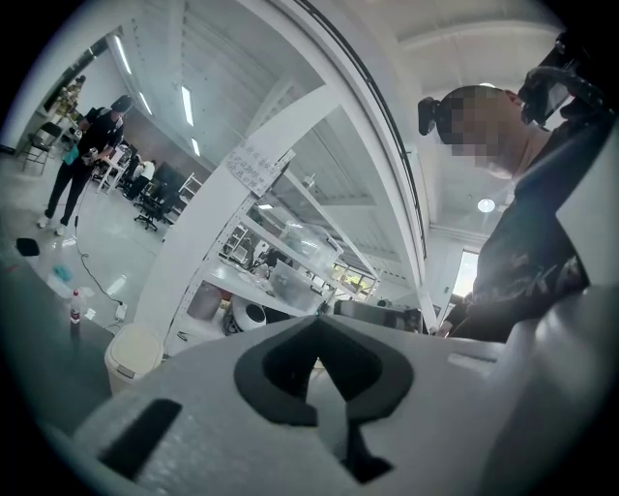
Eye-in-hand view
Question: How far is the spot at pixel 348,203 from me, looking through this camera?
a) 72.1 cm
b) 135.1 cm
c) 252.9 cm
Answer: c) 252.9 cm

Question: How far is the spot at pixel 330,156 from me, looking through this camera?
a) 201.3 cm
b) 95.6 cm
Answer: a) 201.3 cm

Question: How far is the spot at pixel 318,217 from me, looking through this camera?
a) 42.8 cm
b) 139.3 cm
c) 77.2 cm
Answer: b) 139.3 cm

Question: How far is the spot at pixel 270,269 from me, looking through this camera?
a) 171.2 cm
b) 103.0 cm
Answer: a) 171.2 cm

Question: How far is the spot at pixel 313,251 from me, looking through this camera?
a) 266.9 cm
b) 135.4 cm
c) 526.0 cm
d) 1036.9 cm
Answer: b) 135.4 cm

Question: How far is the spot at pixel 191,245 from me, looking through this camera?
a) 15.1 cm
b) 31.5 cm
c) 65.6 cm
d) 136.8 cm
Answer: c) 65.6 cm

